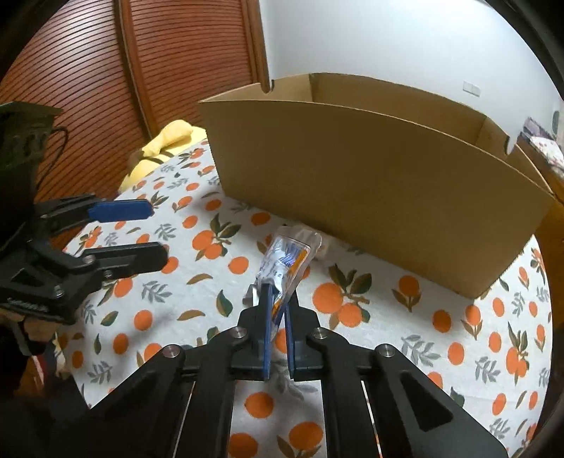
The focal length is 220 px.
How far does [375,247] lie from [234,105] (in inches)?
6.55

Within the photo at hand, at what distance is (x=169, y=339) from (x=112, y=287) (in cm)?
10.2

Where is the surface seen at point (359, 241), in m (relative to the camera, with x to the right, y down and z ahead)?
(0.072, 0.007, 0.178)

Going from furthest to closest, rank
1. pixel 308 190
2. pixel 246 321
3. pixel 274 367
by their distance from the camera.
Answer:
pixel 308 190, pixel 274 367, pixel 246 321

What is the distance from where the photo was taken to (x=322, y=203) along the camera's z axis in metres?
0.174

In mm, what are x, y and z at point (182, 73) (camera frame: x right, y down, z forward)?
(-385, -654, 649)

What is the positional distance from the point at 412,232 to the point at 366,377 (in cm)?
11.1

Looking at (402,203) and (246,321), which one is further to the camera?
(402,203)

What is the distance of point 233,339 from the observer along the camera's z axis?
7.4cm

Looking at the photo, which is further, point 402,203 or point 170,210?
point 170,210

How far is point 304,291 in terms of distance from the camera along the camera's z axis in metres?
0.164

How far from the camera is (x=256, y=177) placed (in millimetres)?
202

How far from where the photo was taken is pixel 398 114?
0.836ft

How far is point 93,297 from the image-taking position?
0.170 metres

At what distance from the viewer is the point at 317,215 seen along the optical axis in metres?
0.189

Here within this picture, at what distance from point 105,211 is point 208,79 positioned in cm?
94.0

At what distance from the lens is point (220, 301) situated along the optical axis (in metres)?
0.165

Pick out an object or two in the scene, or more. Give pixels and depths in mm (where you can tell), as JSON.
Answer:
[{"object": "slatted wooden door", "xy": [88, 70]}, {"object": "packet", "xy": [287, 257]}, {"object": "box", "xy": [370, 183], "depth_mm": 133}]
